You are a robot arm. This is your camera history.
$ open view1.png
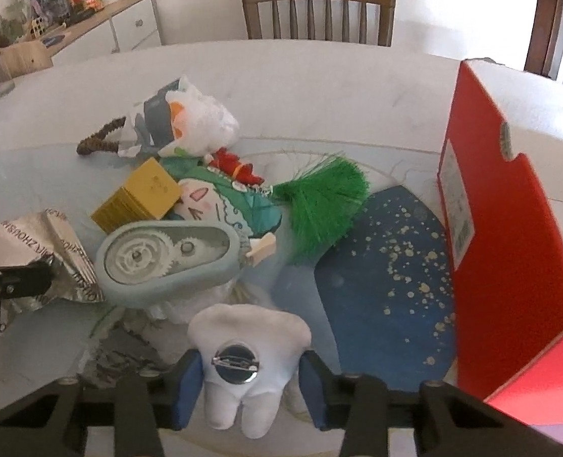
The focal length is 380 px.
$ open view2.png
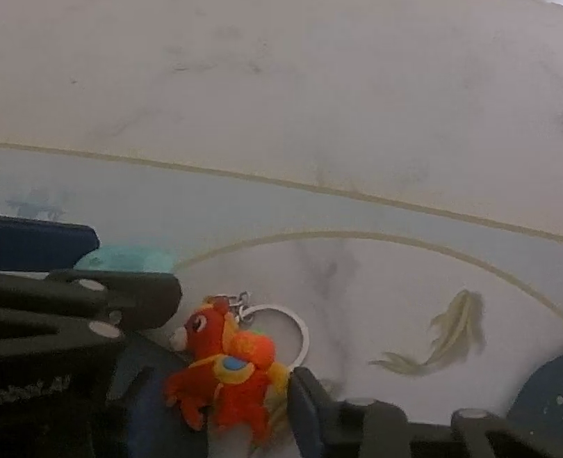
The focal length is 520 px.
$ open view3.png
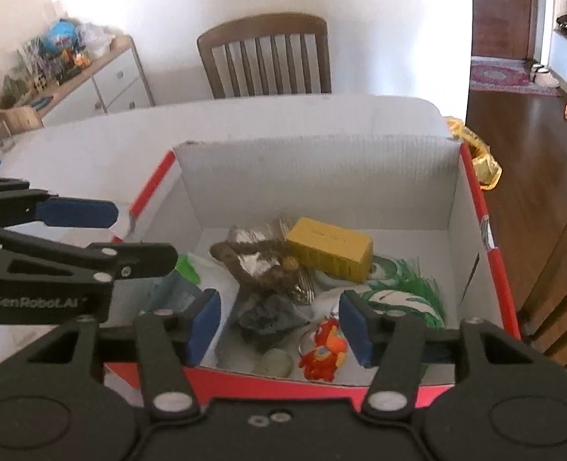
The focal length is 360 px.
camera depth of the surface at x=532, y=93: 78.6 inches
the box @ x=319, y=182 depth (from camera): 13.5 inches
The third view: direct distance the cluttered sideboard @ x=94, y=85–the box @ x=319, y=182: 42.5 inches
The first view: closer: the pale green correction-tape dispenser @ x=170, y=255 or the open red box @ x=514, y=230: the open red box
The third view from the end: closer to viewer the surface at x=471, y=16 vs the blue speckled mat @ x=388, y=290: the blue speckled mat @ x=388, y=290
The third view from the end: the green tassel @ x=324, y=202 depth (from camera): 10.1 inches
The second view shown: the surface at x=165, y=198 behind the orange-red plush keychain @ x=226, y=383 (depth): 3.0 inches
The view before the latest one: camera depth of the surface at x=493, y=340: 7.2 inches
